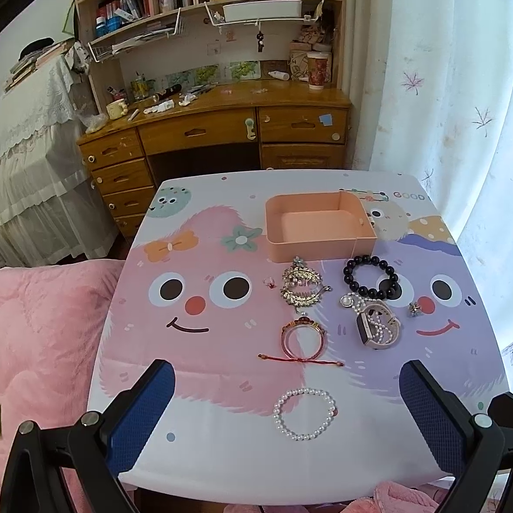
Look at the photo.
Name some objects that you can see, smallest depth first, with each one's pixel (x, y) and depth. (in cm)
1. small silver earring: [414, 309], 37.8 cm
2. red string bracelet: [304, 321], 37.9 cm
3. black bead bracelet: [372, 293], 39.8 cm
4. orange plastic box: [310, 226], 49.5 cm
5. patterned paper cup: [317, 61], 79.9 cm
6. wooden desk: [292, 126], 88.3 cm

